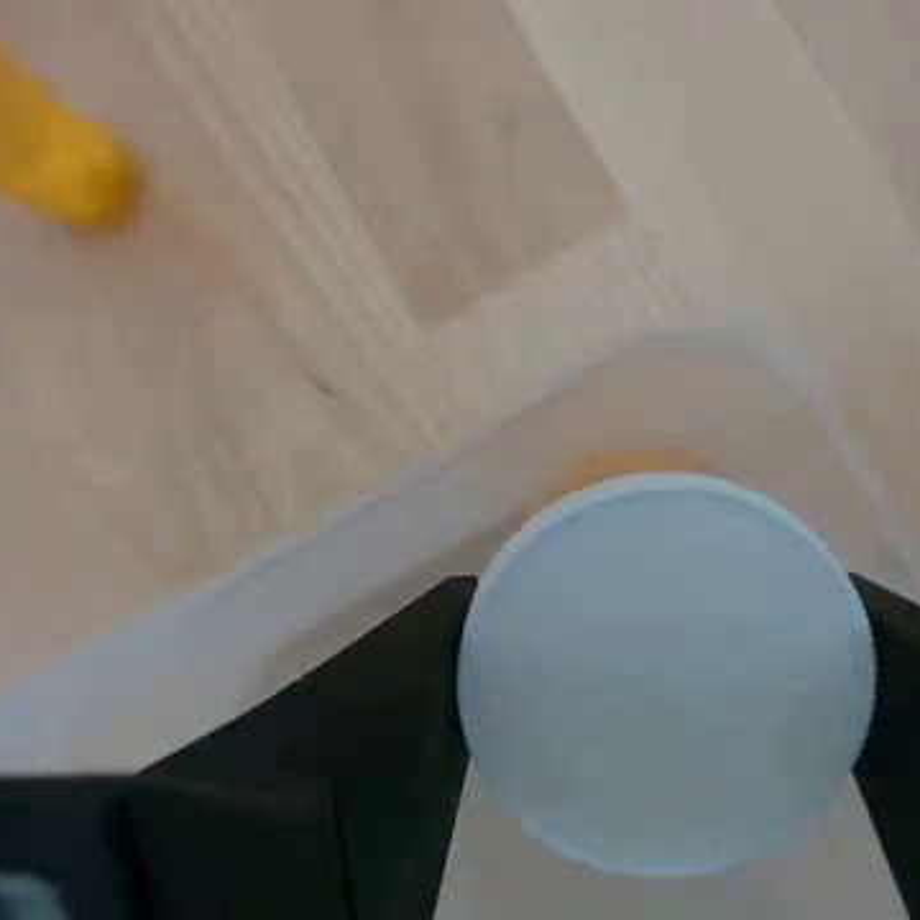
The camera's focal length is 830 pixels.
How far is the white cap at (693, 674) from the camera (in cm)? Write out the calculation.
Physical span ≈ 4.3 cm
Edge pixels: (458, 674), (872, 674)
Span in the image = 872 - 458 = 414 px
Distance from the camera = focal length * physical span / span in the image = 830 * 4.3 / 414 = 8.6 cm
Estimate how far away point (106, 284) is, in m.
0.173
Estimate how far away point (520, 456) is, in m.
0.163
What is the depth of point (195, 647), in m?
0.167
